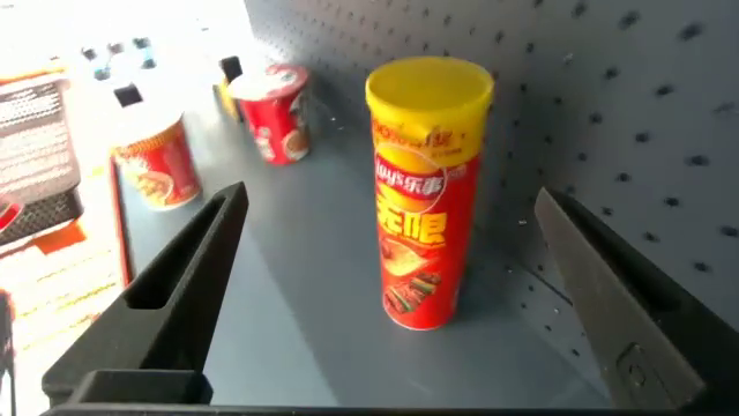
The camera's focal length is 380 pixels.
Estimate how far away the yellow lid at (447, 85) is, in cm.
20.5
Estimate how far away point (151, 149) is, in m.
0.402
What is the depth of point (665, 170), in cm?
18.4
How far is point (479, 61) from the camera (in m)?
0.261
